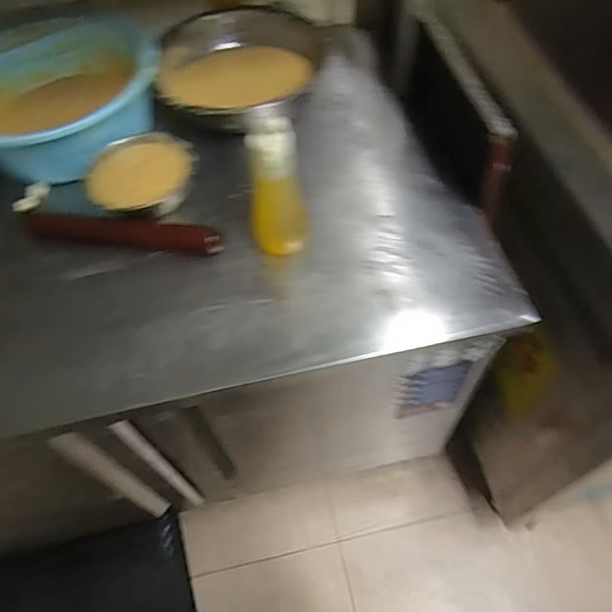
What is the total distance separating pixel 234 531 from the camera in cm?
135.3

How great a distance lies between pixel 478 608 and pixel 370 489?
1.228 feet

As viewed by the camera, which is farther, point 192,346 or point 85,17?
point 85,17

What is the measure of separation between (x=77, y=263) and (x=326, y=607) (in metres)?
1.036

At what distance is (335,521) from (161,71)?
1.149 metres

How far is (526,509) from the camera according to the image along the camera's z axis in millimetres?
1087

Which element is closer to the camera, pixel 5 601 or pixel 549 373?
pixel 549 373

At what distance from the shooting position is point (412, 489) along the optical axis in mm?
1388

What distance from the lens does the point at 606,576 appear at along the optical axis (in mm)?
1262

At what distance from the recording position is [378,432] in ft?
4.618

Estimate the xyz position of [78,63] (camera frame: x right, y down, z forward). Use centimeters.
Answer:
(-44.5, -47.5, 98.6)

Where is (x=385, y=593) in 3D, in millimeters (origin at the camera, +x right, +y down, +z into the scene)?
(200, 726, 1270)

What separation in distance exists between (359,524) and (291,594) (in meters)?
0.244

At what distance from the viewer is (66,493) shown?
54.22 inches

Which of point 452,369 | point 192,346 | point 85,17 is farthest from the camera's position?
point 85,17

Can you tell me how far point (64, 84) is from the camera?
1000 mm

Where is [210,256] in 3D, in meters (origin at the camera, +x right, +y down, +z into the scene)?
(-0.146, -0.076, 0.772)

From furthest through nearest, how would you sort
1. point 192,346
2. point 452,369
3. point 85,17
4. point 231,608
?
point 231,608
point 85,17
point 452,369
point 192,346

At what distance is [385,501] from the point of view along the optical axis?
137.5cm

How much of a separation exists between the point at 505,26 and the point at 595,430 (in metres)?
0.762

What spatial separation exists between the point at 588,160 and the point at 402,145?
0.361 meters

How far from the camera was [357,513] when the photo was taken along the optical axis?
4.462 ft

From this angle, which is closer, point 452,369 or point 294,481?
point 452,369
